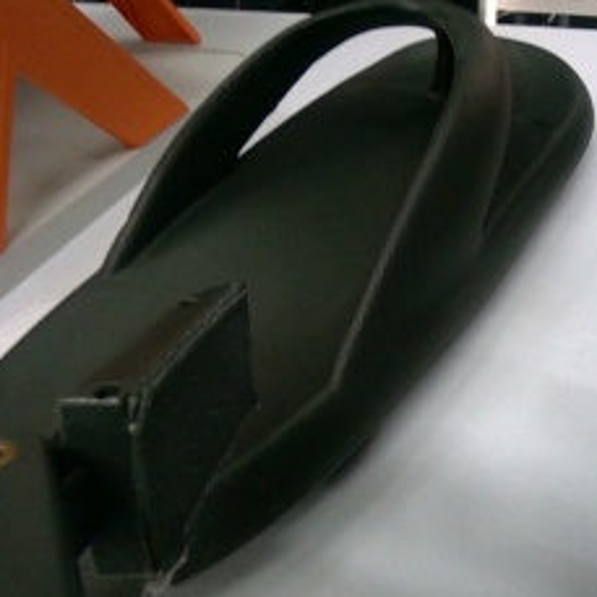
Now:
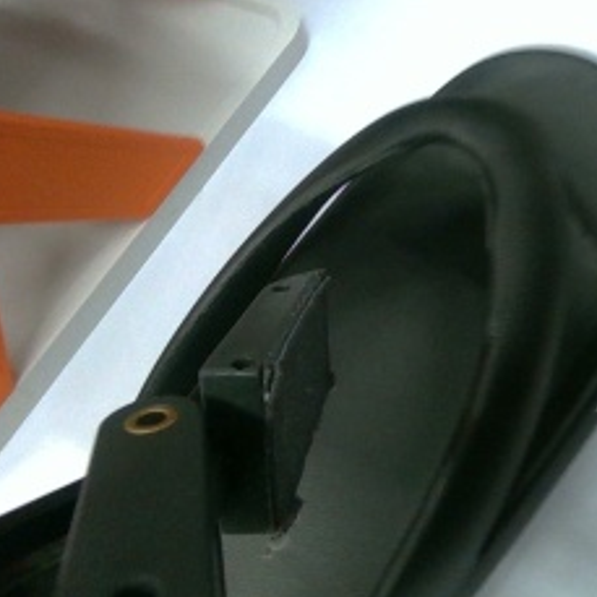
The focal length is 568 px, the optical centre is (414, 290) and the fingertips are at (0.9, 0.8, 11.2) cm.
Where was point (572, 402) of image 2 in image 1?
[523, 168]
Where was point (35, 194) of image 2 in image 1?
[62, 68]
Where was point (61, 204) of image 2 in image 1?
[82, 92]
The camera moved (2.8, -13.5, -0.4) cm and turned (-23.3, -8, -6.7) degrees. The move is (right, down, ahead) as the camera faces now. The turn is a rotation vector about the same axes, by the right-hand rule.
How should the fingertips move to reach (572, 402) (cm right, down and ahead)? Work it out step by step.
Match in image 1: (523, 168)
Lens distortion: small
With the camera's turn undone = (523, 168) rotated by (23.3, 8, 6.7) degrees = (673, -103)
Disparity in y = -103 - 402 = -505 px
Pixels from centre = -103 - 290 = -393 px
Depth = (focal length * move down - pixels from centre * move ahead) / disparity = (568 * (-13.5) - (-393) * (-0.4)) / (-505) = (-7668 - 157.2) / (-505) = -7825.2 / (-505) = 15.5 cm
Right of the camera = (x - centre x) * depth / focal length = (572 - 414) * 15.5 / 568 = 4.3 cm
Down from the camera = (y - centre y) * depth / focal length = (402 - 290) * 15.5 / 568 = 3.1 cm
From the fingertips = (right, down, depth) - fingertips = (4.3, 3.1, 15.5) - (0.9, 0.8, 11.2) = (3.4, 2.3, 4.3) cm
Would the fingertips close on that exact spot? no
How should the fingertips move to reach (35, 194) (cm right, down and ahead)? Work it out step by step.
Match in image 1: (62, 68)
Lens distortion: small
With the camera's turn undone = (62, 68) rotated by (23.3, 8, 6.7) degrees = (125, -283)
Disparity in y = -283 - 194 = -477 px
Pixels from centre = -283 - 290 = -573 px
Depth = (focal length * move down - pixels from centre * move ahead) / disparity = (568 * (-13.5) - (-573) * (-0.4)) / (-477) = (-7668 - 229.2) / (-477) = -7897.2 / (-477) = 16.6 cm
Right of the camera ≈ -11.2 cm
Down from the camera ≈ -2.9 cm
From the fingertips = (right, down, depth) - fingertips = (-11.2, -2.9, 16.6) - (0.9, 0.8, 11.2) = (-12.1, -3.7, 5.4) cm
Would the fingertips close on that exact spot? no
